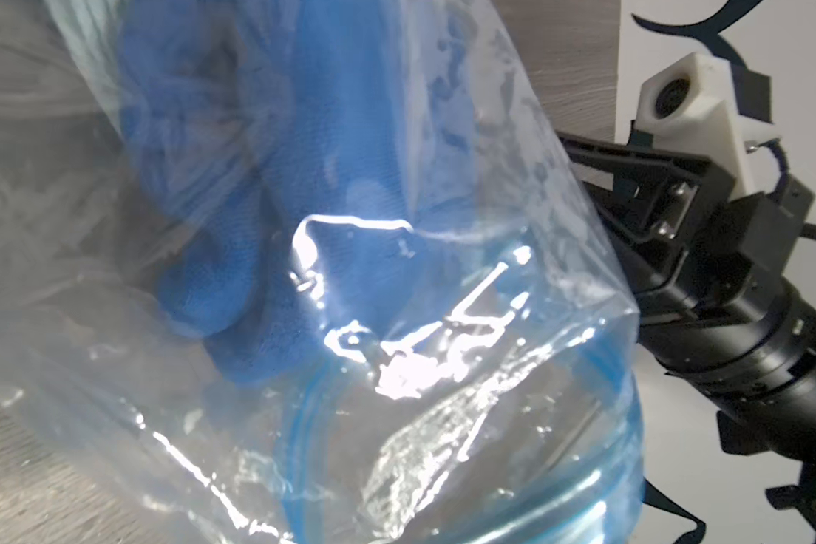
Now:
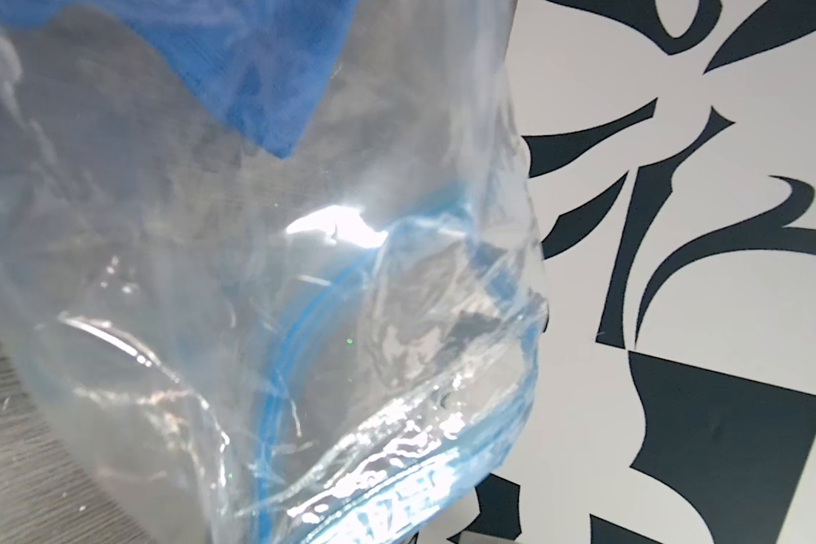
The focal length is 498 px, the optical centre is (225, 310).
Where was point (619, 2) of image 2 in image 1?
out of view
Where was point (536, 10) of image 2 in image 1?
out of view
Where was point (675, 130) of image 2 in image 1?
out of view
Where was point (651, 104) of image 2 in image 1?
out of view
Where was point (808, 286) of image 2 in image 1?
out of view
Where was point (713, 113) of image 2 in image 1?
out of view
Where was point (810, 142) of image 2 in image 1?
out of view
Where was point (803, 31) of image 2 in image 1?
out of view
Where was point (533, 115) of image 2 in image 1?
out of view
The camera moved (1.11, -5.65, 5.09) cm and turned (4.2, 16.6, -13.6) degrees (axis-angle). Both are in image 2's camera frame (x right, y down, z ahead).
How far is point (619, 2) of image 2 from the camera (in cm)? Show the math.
Same point in image 1: out of view, so can't triangulate
Estimated depth: about 47.7 cm
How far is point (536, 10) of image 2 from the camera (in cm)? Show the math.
Same point in image 1: out of view, so can't triangulate
Estimated depth: about 51.8 cm
